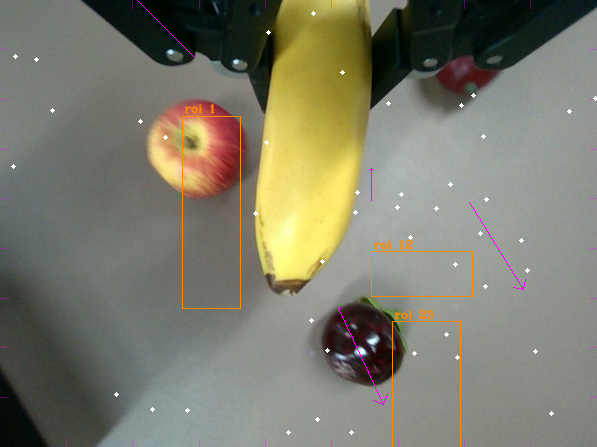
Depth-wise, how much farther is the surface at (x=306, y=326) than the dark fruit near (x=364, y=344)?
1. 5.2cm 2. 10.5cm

1. 5.2cm

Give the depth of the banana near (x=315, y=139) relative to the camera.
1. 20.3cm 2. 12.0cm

2. 12.0cm

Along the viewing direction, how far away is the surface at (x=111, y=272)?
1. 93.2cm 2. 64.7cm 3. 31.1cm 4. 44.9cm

3. 31.1cm

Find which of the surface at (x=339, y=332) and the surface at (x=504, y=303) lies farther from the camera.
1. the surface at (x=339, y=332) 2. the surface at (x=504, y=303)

2. the surface at (x=504, y=303)

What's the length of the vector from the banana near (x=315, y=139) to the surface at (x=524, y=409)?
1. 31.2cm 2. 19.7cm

1. 31.2cm

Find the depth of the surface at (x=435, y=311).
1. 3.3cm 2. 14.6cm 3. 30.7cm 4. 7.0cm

3. 30.7cm

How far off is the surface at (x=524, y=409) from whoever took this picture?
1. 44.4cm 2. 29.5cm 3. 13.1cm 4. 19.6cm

2. 29.5cm

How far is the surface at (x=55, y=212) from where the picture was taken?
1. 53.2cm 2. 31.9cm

2. 31.9cm

